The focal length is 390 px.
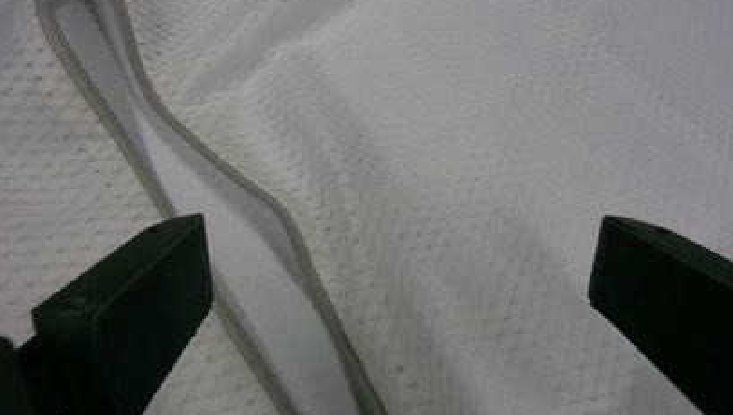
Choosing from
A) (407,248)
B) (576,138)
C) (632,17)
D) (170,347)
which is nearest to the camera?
(170,347)

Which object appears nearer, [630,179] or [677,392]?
[677,392]

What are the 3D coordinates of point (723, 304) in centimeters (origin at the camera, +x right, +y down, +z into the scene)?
(5.9, 1.6, 6.4)

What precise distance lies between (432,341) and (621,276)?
72 millimetres

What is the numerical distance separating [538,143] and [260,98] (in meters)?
0.13

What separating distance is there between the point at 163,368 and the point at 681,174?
218 millimetres

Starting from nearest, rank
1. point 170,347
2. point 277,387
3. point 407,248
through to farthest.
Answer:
point 170,347
point 277,387
point 407,248

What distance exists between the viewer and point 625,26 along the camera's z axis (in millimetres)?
222

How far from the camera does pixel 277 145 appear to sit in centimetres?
17.1

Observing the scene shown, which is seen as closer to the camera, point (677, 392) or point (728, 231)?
point (677, 392)

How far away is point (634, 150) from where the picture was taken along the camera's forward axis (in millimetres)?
185

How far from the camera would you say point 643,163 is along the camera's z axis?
0.18m

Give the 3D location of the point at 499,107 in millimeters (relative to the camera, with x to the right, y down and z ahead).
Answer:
(65, -49, 190)

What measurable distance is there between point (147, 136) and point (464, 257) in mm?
145

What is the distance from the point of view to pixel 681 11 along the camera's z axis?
0.23 m

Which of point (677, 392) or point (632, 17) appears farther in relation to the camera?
point (632, 17)

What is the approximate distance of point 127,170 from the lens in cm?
16.2

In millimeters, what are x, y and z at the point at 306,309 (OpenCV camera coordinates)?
(-22, 38, 145)

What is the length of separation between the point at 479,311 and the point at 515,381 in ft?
0.09

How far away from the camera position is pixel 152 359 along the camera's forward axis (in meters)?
0.07

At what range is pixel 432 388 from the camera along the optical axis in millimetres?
134

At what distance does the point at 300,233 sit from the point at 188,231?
0.07m

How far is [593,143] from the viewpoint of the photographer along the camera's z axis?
0.607 ft
